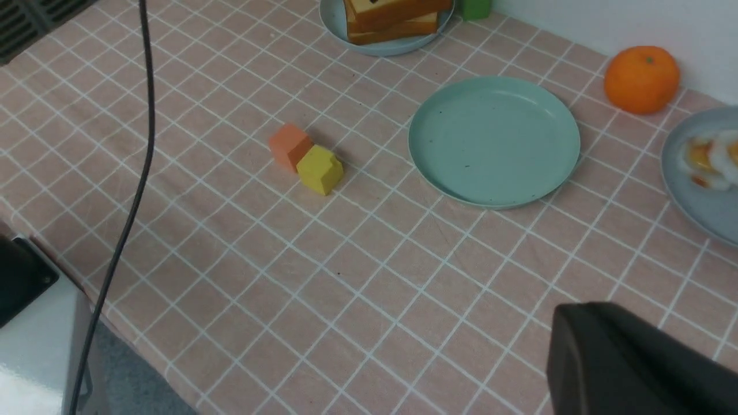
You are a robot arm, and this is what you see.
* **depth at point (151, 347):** 51.2 centimeters
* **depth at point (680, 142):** 57.4 centimeters
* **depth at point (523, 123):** 61.2 centimeters
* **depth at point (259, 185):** 60.3 centimeters
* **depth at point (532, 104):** 62.3 centimeters
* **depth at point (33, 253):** 55.7 centimeters
